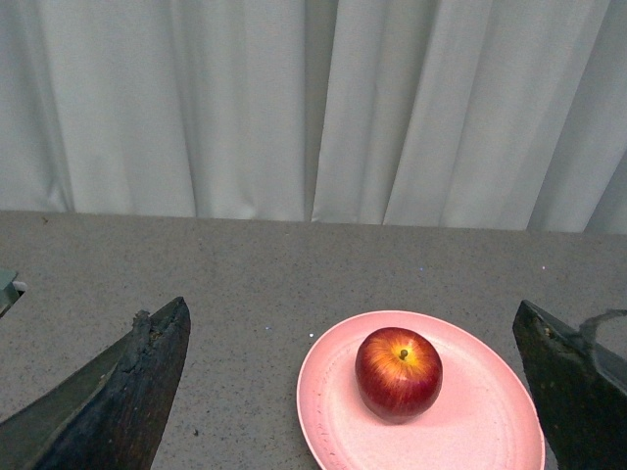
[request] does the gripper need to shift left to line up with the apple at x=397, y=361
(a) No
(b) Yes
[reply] (a) No
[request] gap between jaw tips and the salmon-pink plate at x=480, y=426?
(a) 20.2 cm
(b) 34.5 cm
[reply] (b) 34.5 cm
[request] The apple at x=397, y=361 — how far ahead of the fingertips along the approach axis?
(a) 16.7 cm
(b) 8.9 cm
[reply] (a) 16.7 cm
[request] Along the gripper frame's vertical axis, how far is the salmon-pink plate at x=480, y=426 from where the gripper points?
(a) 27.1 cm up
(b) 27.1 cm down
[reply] (b) 27.1 cm down
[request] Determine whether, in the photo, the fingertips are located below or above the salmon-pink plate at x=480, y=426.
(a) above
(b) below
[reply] (a) above
